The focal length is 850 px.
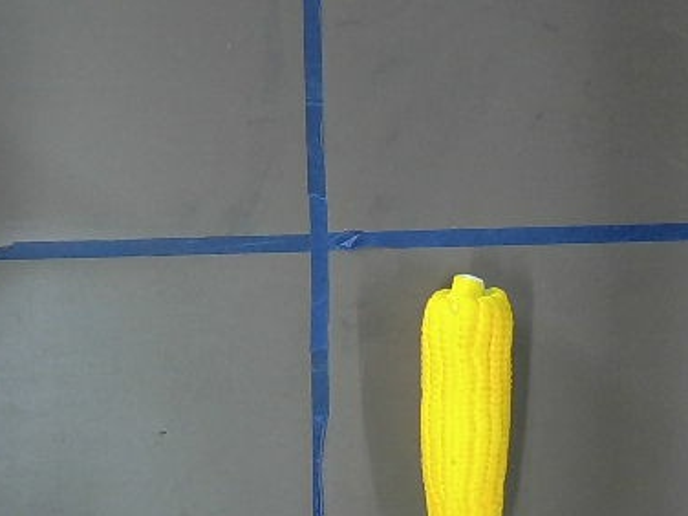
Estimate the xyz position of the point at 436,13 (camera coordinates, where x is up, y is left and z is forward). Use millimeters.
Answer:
(132, -50, 479)

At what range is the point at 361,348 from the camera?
0.491 metres

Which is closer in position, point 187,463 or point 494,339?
point 494,339

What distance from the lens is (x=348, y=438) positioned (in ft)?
1.624

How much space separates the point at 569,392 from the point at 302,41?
0.251 m

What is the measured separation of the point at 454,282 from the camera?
0.465 meters

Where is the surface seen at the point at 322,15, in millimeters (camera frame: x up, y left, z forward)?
(132, 12, 475)

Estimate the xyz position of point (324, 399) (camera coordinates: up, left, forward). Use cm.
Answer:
(-8.3, 1.1, 49.2)

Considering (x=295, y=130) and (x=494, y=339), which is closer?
(x=494, y=339)

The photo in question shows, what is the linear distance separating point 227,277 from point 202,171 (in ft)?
0.201

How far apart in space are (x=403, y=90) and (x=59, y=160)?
19.5 cm

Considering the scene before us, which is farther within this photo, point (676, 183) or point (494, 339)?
point (676, 183)

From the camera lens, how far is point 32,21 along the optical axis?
1.520ft

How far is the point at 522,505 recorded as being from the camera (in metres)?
0.506

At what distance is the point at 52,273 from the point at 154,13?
155mm

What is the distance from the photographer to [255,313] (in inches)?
19.10

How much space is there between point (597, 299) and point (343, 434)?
165mm

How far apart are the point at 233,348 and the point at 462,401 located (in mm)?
133

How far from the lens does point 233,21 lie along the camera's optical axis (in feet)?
1.547

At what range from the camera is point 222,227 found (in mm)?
480

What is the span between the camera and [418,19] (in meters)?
0.479
